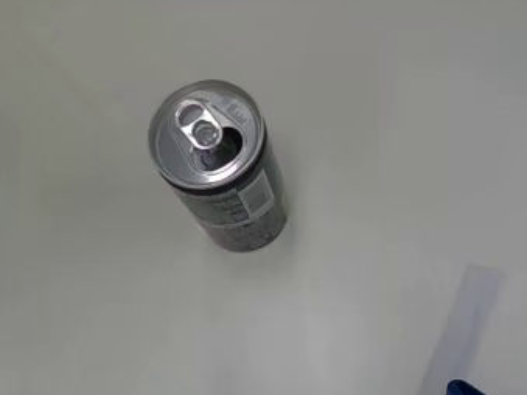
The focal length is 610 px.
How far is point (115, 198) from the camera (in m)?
0.39
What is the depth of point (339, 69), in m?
0.38
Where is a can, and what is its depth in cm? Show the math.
Pixel: (216, 151)
Edges: (174, 191), (270, 143)
Apparent size = √((270 - 174)² + (191 - 143)²) = 107 px
Real size ≈ 4.7 cm
Depth = focal length × real size / apparent size = 610 × 4.7 / 107 = 26.8 cm
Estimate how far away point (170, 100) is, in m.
0.27
